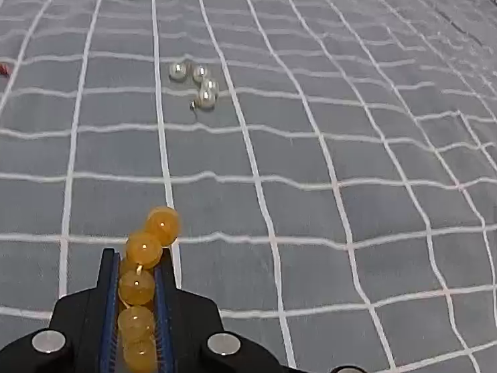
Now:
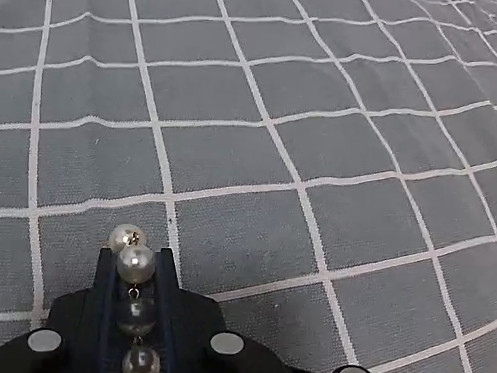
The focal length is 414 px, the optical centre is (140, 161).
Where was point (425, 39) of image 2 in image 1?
[377, 36]
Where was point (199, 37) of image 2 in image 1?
[238, 21]
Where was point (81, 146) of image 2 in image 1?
[179, 47]
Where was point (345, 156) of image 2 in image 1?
[313, 69]
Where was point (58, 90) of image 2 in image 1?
[165, 29]
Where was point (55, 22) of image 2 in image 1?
[159, 5]
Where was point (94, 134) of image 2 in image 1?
[185, 44]
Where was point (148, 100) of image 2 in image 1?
[211, 39]
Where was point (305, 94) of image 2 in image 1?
[294, 47]
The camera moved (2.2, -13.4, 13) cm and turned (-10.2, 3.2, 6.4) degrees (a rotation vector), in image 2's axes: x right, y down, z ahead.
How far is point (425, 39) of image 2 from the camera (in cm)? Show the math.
Same point in image 1: (377, 36)
Lens distortion: too large to triangulate
Estimated depth ≈ 20.3 cm
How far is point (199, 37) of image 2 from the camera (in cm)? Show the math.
Same point in image 1: (238, 21)
Lens distortion: too large to triangulate
Estimated depth ≈ 20.0 cm
